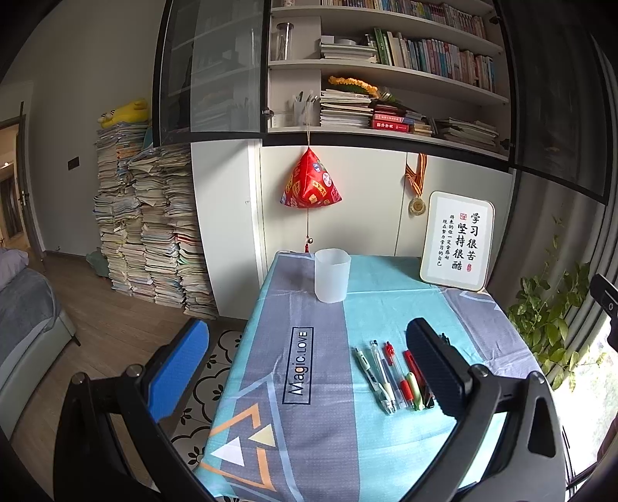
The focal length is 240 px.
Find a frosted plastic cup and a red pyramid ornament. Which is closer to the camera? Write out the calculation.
Frosted plastic cup: at (331, 288), depth: about 47.9 cm
Red pyramid ornament: at (309, 187), depth: about 67.4 cm
Comparison: 47.9 < 67.4
Answer: frosted plastic cup
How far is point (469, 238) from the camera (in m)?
0.51
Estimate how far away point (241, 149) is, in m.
0.71
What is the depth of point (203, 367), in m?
0.85
